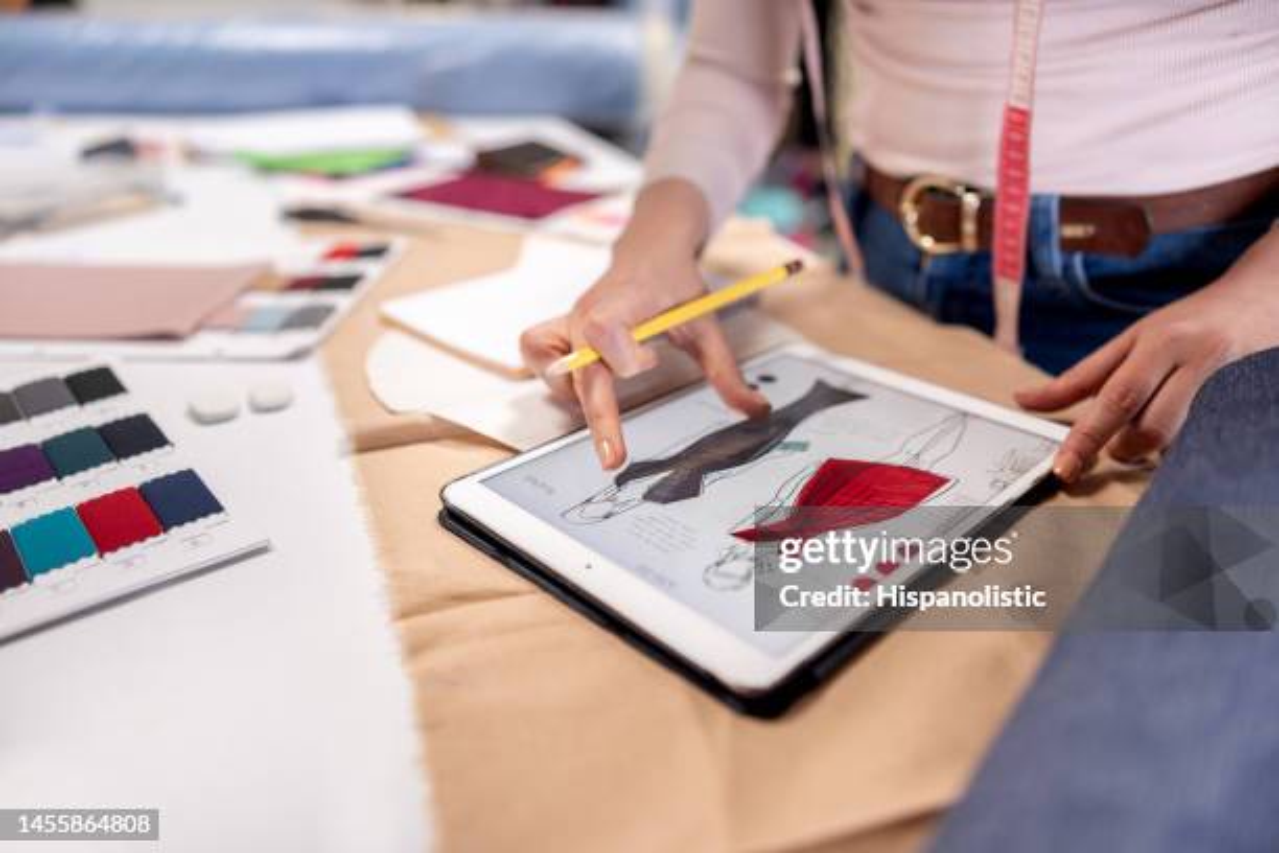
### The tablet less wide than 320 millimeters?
Yes.

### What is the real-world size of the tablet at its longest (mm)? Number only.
263

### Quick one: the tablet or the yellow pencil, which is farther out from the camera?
yellow pencil

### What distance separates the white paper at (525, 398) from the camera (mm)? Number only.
763

